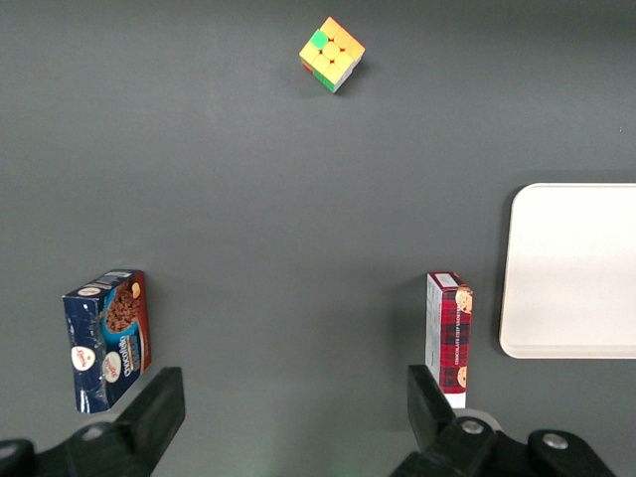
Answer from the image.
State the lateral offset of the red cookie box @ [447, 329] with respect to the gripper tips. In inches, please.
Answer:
right: 7.0 inches
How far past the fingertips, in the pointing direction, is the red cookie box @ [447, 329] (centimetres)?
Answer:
about 31.9 centimetres
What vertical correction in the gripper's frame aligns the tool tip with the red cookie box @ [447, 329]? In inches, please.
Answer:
down: 4.5 inches
